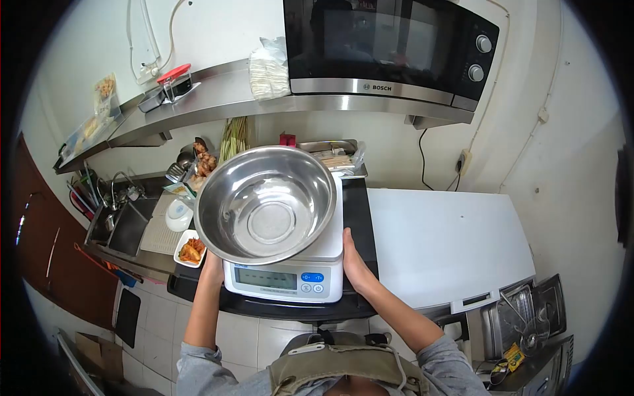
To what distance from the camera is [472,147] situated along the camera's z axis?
82.5 centimetres

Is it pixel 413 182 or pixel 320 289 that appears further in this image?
pixel 413 182

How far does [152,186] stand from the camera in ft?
3.150

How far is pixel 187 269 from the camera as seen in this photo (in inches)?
17.14

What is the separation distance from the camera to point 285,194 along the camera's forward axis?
414 mm

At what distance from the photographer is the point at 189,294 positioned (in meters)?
0.372

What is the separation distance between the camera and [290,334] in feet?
3.883

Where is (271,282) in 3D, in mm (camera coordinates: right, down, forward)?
(-97, 167, 359)

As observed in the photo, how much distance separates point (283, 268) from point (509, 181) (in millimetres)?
1455

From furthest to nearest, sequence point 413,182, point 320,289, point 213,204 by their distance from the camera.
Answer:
1. point 413,182
2. point 320,289
3. point 213,204

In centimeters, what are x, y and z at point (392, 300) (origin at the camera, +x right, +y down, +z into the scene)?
(12.5, 18.4, 30.8)

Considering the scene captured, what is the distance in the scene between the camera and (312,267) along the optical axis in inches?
13.90

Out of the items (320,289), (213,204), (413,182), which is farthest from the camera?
(413,182)

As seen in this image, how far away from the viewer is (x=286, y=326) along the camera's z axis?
3.933ft

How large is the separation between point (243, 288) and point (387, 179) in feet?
2.784

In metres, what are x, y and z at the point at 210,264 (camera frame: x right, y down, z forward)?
(-0.209, 0.128, 0.325)

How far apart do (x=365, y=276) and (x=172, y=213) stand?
3.245 feet

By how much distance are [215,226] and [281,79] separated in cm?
31.0

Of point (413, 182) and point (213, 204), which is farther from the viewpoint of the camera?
point (413, 182)

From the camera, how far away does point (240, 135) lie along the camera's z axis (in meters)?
0.523

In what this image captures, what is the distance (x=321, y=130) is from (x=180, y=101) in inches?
22.18

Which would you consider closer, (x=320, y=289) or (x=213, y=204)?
(x=213, y=204)

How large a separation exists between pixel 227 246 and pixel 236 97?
0.518 meters
